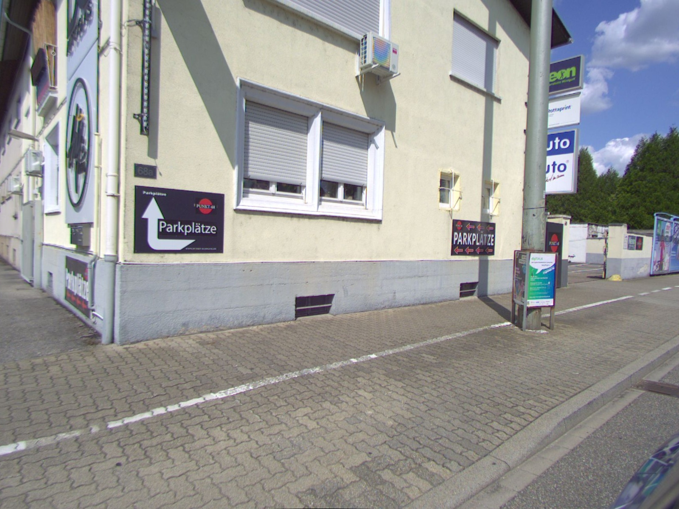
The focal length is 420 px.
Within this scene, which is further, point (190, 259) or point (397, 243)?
point (397, 243)

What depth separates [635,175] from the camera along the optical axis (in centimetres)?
4681

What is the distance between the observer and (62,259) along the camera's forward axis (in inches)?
318

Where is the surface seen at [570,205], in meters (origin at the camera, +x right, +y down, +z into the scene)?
(33.35, -6.87, 61.94)

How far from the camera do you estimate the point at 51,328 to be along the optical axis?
5832mm

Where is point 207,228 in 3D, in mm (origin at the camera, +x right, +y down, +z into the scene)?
(-1794, -344, 5660)

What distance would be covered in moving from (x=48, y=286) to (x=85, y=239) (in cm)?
439

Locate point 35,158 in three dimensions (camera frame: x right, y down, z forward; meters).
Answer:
(-7.27, -2.21, 9.77)

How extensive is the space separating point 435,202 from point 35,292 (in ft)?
30.5

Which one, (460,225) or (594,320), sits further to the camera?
(460,225)

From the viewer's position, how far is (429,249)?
9.15 meters

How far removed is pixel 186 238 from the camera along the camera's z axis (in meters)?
5.53

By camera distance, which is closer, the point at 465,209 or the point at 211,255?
the point at 211,255

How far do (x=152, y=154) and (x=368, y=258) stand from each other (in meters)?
4.18

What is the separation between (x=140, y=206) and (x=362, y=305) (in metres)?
4.18

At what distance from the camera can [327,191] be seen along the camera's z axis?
7595mm

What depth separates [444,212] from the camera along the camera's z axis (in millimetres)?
9449

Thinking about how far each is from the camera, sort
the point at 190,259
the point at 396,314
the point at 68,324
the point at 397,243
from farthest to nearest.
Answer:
the point at 397,243 → the point at 396,314 → the point at 68,324 → the point at 190,259

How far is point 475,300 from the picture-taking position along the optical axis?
9.91 metres

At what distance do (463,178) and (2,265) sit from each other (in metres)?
18.7

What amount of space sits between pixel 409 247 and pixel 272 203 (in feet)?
11.0

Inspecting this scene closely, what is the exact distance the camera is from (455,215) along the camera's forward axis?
9792 millimetres

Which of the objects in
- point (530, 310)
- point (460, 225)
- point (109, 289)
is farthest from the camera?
point (460, 225)
